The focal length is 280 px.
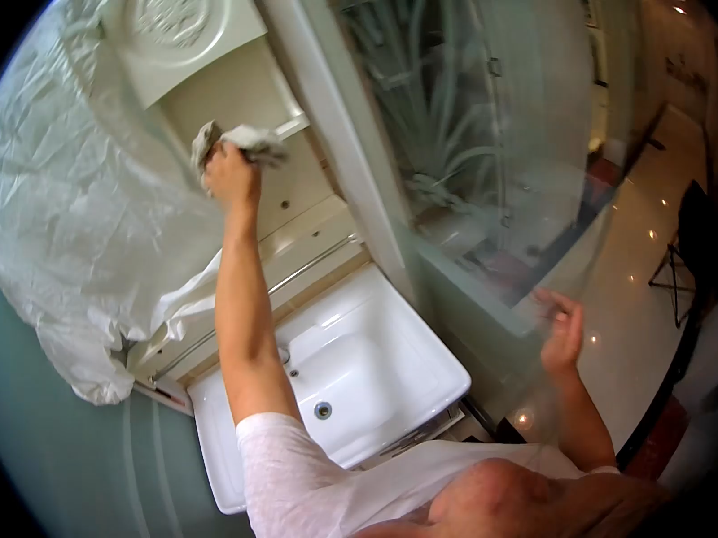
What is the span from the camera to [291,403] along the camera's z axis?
289 mm

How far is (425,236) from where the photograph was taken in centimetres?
84.8

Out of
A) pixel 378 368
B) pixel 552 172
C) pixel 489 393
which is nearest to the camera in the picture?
pixel 378 368

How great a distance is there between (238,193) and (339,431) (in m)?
0.736

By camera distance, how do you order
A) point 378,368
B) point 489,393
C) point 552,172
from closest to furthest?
point 378,368 < point 489,393 < point 552,172

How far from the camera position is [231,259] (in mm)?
341

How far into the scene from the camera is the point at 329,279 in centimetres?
84.6

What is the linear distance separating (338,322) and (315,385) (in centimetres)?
23.3

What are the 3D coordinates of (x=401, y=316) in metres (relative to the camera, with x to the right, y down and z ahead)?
(0.118, 0.133, 0.752)

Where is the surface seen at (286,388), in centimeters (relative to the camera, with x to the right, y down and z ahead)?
(-8.8, 14.4, 30.1)

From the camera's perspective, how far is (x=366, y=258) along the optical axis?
854mm

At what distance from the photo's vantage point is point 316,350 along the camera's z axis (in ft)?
2.793

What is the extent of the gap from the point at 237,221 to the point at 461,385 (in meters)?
0.571

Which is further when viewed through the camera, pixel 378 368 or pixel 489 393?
pixel 489 393

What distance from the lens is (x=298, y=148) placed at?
588mm

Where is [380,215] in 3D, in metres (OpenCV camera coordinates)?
(0.054, -0.139, 0.697)

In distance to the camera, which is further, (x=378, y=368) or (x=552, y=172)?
(x=552, y=172)

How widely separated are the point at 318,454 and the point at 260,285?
0.222m

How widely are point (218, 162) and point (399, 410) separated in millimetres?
646

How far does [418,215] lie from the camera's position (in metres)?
0.815

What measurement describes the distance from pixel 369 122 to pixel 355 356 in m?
0.655

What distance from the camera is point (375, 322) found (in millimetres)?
801

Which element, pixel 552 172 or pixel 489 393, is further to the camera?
pixel 552 172
